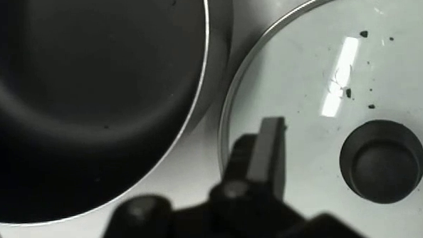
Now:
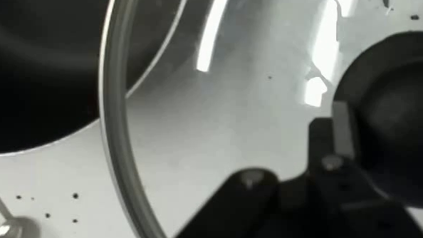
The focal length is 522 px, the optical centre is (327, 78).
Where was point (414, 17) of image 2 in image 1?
[371, 106]
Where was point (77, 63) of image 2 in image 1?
[86, 132]
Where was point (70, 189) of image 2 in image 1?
out of view
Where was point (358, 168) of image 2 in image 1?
on the gripper
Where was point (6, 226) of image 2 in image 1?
out of view
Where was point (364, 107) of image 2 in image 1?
moved
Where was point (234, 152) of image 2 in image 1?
hidden
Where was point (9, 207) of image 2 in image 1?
out of view
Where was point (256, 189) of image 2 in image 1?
on the gripper
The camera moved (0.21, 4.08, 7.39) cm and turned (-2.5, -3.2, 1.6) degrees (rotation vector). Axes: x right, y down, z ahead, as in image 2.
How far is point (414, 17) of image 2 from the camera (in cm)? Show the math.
Same point in image 1: (371, 106)
Lens distortion: small
Without the rotation = (371, 106) rotated by (2.5, 3.2, -1.6) degrees = (401, 82)
Disparity in y = 82 − 17 = 65 px
Pixels from centre = 82 − 78 = 4 px
Depth = (focal length × move down − pixels from centre × move ahead) / disparity = (522 × 4.08 − 4 × 7.39) / 65 = (2129.76 − 29.56) / 65 = 2100.2 / 65 = 32.3 cm
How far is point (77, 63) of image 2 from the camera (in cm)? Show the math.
Same point in image 1: (86, 132)
Lens distortion: small
Without the rotation = (86, 132) rotated by (2.5, 3.2, -1.6) degrees = (123, 114)
Disparity in y = 114 − 63 = 51 px
Pixels from centre = 114 − 78 = 36 px
Depth = (focal length × move down − pixels from centre × move ahead) / disparity = (522 × 4.08 − 36 × 7.39) / 51 = (2129.76 − 266.04) / 51 = 1863.72 / 51 = 36.5 cm
